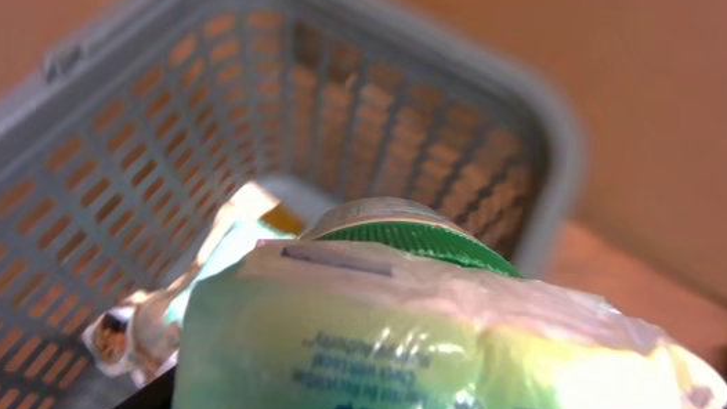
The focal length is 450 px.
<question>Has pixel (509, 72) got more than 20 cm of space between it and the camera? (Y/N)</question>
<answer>Y.</answer>
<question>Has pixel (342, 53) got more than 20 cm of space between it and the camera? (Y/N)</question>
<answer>Y.</answer>
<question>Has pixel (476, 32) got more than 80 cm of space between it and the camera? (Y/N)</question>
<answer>N.</answer>
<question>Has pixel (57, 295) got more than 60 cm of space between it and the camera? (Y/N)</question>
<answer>N.</answer>
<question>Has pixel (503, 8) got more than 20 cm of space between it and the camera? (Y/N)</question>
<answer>Y.</answer>
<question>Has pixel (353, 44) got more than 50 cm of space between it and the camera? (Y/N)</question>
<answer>N.</answer>
